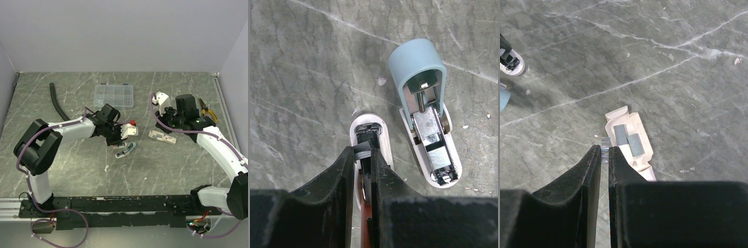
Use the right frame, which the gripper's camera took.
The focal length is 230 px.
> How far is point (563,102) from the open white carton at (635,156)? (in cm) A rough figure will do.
11 cm
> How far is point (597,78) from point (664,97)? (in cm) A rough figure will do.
9 cm
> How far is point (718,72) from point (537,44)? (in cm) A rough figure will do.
23 cm
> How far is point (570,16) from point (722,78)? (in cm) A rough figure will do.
21 cm
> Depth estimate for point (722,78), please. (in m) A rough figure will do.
0.30 m
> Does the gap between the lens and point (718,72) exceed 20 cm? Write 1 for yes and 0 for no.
1
